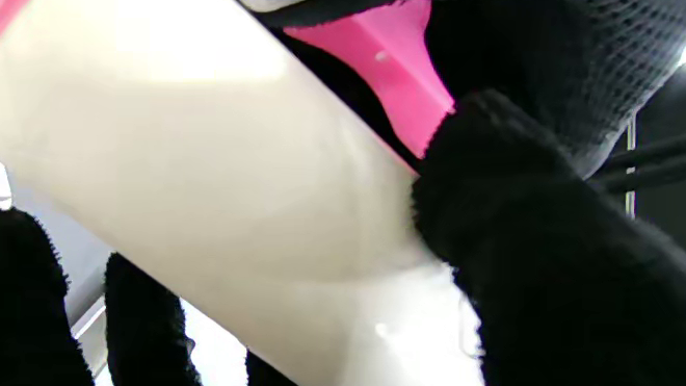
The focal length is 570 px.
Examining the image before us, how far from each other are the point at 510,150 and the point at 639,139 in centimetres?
406.9

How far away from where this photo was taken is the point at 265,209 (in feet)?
0.286

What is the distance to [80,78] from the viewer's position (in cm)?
7.5

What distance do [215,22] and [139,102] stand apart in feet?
0.054

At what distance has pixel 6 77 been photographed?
2.92 inches

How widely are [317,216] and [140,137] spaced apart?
3.0 cm

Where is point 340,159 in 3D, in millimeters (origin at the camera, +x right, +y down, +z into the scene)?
(-1, -5, 91)

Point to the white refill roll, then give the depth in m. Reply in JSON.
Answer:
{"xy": [229, 174], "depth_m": 0.084}

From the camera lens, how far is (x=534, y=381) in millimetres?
65

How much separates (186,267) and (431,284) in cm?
4.1

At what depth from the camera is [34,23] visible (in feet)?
0.238

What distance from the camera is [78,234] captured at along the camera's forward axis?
25.1 centimetres

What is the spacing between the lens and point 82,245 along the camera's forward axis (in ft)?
0.825

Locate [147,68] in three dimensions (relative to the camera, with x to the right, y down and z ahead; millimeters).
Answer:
(-28, -18, 78)

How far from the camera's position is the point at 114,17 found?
0.076m

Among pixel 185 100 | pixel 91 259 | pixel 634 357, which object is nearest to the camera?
pixel 634 357

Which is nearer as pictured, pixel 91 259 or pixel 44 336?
pixel 44 336

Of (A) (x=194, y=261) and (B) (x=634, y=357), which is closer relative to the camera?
(B) (x=634, y=357)
